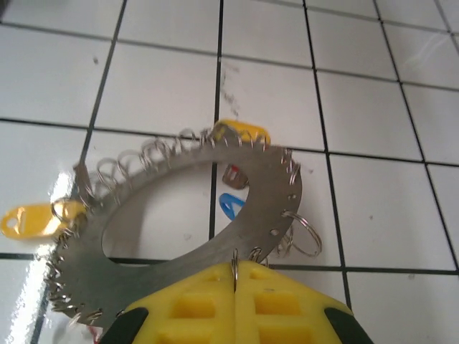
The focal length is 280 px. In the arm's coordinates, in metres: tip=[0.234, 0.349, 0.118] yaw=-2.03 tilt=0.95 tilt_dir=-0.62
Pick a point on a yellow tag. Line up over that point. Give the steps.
Yellow tag: at (31, 221)
Going straight down, the gripper lands at: (201, 300)
Offset right in the picture ≈ -0.111 m
Offset up in the picture ≈ 0.044 m
Picture right, in the arm's axes = (cos(yaw), sin(yaw)) = (cos(-2.03), sin(-2.03)) = (-0.443, -0.896)
Picture up, in the arm's axes = (-sin(yaw), cos(yaw)) = (0.896, -0.443)
Move = offset right × picture right + offset up × picture up = -0.111 × (-0.443, -0.896) + 0.044 × (0.896, -0.443) = (0.089, 0.080) m
New position = tip + move = (0.234, 0.349) + (0.089, 0.080) = (0.323, 0.429) m
Length of the move = √(0.089² + 0.080²) = 0.120 m
Lined up already (within 0.02 m)? 0.120 ≥ 0.02, so no
